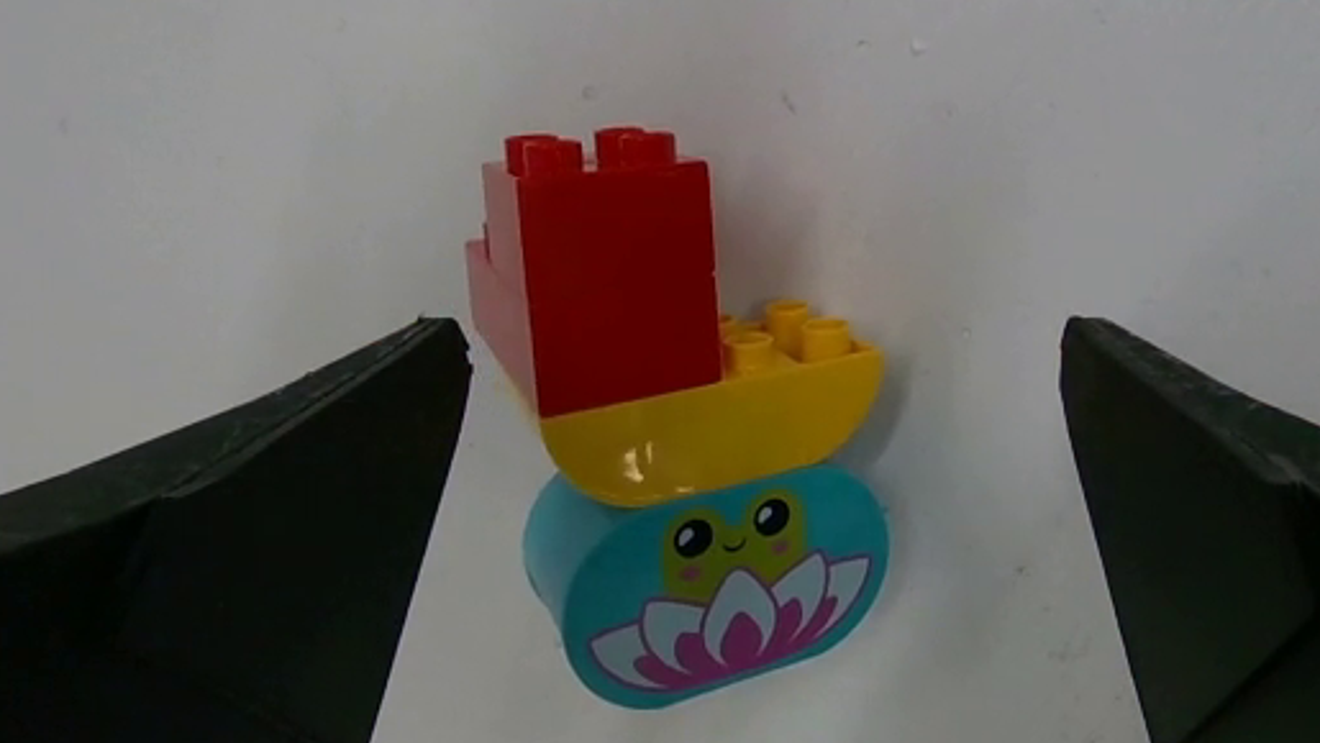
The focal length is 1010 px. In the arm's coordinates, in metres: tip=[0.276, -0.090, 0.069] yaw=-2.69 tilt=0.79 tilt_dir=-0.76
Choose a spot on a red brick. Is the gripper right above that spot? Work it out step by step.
Red brick: pixel (603, 275)
Going straight down, the gripper lands at: (865, 267)
Gap right in the picture ≈ -0.025 m
Gap up in the picture ≈ 0.009 m
Picture right, in the arm's axes = (cos(yaw), sin(yaw)) = (cos(-2.69), sin(-2.69)) = (-0.900, -0.436)
Picture up, in the arm's axes = (-sin(yaw), cos(yaw)) = (0.436, -0.900)
Move = gap right · picture right + gap up · picture up = -0.025 · (-0.900, -0.436) + 0.009 · (0.436, -0.900) = (0.026, 0.003) m
Goal = tip + move = (0.276, -0.090) + (0.026, 0.003) = (0.302, -0.087) m
Length of the move = √(0.026² + 0.003²) = 0.026 m
Lined up (within 0.02 m)? 0.026 ≥ 0.02, so no
